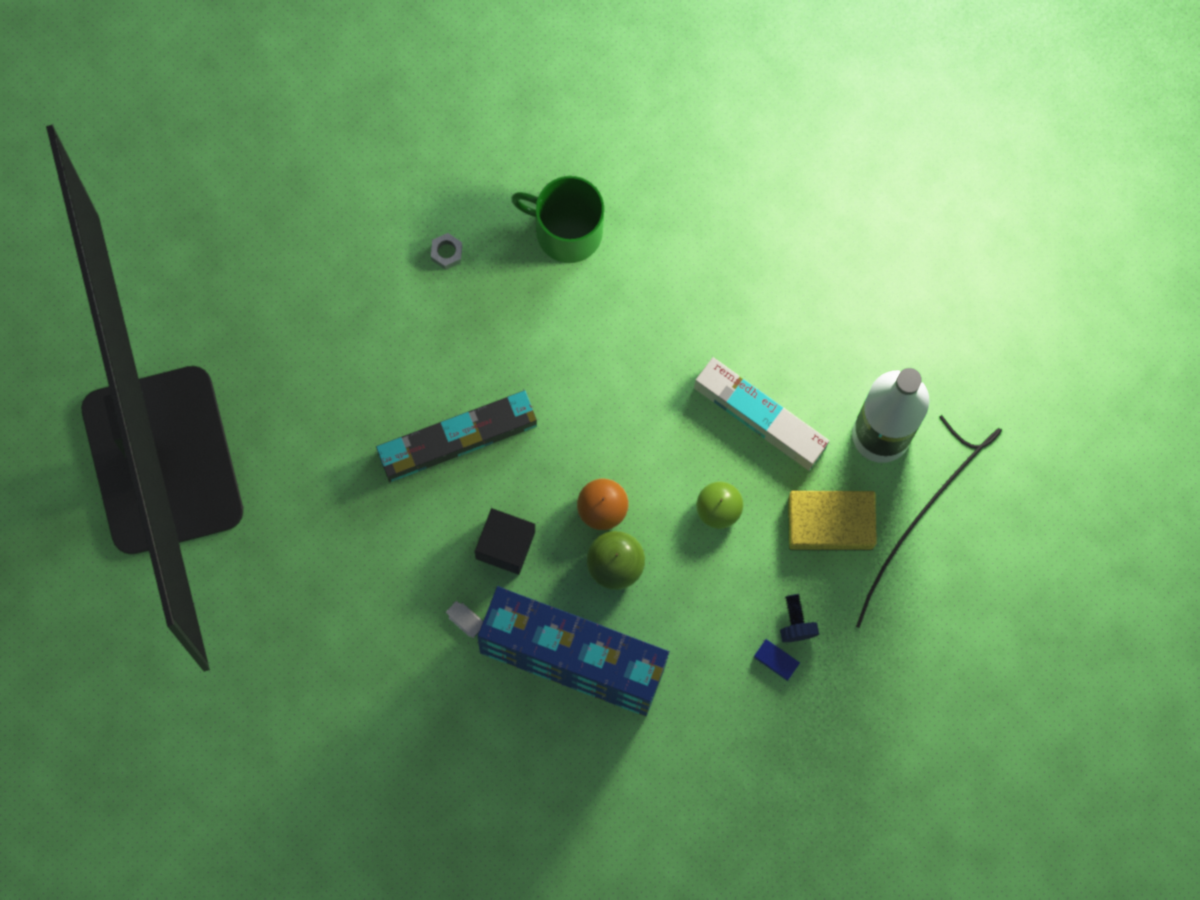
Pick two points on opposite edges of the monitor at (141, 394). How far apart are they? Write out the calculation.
Real size ≈ 16.7 cm
Opposite edges: (81, 409), (210, 378)
Size in the image = √((210 − 81)² + (409 − 378)²) = 133 px
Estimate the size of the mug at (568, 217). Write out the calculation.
Real size ≈ 10.5 cm
Opposite edges: (547, 184), (591, 253)
Size in the image = √((591 − 547)² + (253 − 184)²) = 82 px
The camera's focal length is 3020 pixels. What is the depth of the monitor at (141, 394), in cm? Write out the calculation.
Distance = focal length × real size ÷ size in the image = 3020 × 16.7 ÷ 133 = 379.2 cm
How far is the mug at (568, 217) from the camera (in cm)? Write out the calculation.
Distance = focal length × real size ÷ size in the image = 3020 × 10.5 ÷ 82 = 386.7 cm
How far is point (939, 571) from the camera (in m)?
3.836
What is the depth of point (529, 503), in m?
3.845
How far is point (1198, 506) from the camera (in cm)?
386.0
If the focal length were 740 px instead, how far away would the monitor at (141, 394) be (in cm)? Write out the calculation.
Distance = focal length × real size ÷ size in the image = 740 × 16.7 ÷ 133 = 92.9 cm
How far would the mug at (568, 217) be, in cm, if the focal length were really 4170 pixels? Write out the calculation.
Distance = focal length × real size ÷ size in the image = 4170 × 10.5 ÷ 82 = 534.0 cm
